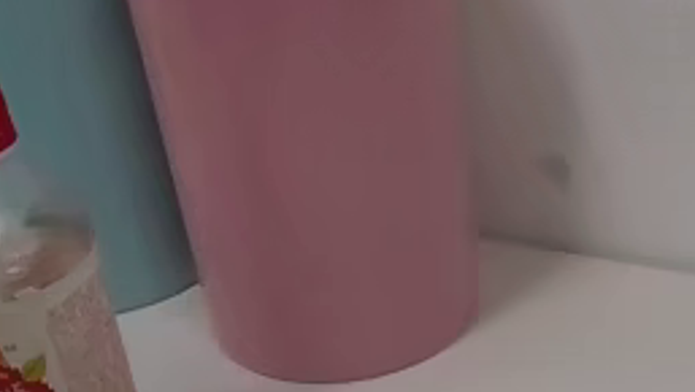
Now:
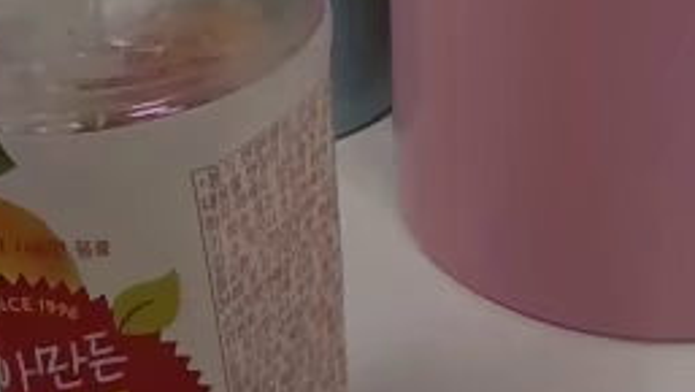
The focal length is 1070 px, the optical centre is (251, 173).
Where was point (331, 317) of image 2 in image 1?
[122, 371]
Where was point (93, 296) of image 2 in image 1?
[12, 367]
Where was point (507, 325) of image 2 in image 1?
[264, 385]
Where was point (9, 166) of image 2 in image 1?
out of view
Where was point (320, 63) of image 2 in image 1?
[93, 265]
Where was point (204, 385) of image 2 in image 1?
out of view
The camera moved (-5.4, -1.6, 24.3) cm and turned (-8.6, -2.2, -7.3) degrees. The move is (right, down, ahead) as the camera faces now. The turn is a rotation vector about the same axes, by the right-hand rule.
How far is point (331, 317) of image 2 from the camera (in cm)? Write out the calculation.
Same point in image 1: (122, 371)
Lens distortion: small
Without the rotation = (122, 371) rotated by (8.6, 2.2, 7.3) degrees = (152, 193)
Disparity in x = 152 - 331 = -179 px
Pixels from centre = 152 - 251 = -99 px
Depth = (focal length * move right - pixels from centre * move ahead) / disparity = (1070 * (-5.4) - (-99) * 24.3) / (-179) = (-5778 - (-2405.7)) / (-179) = -3372.3 / (-179) = 18.8 cm
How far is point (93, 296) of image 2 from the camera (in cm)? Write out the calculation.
Same point in image 1: (12, 367)
Lens distortion: small
Without the rotation = (12, 367) rotated by (8.6, 2.2, 7.3) degrees = (46, 175)
Disparity in y = 175 - 296 = -121 px
Pixels from centre = 175 - 173 = 2 px
Depth = (focal length * move down - pixels from centre * move ahead) / disparity = (1070 * (-1.6) - 2 * 24.3) / (-121) = (-1712 - 48.6) / (-121) = -1760.6 / (-121) = 14.6 cm
